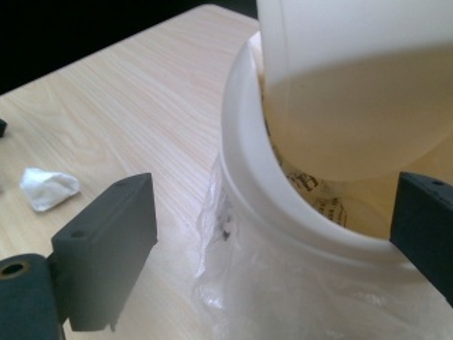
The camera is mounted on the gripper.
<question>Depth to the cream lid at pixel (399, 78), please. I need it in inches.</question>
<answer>4.1 inches</answer>
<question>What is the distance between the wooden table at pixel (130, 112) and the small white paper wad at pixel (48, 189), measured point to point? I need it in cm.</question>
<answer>14.5 centimetres</answer>
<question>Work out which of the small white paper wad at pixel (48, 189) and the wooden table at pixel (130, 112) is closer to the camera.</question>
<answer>The small white paper wad</answer>
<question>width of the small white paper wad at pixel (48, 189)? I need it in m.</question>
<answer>0.038 metres</answer>
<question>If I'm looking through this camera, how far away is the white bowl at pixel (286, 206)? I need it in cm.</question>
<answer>10.6 centimetres</answer>
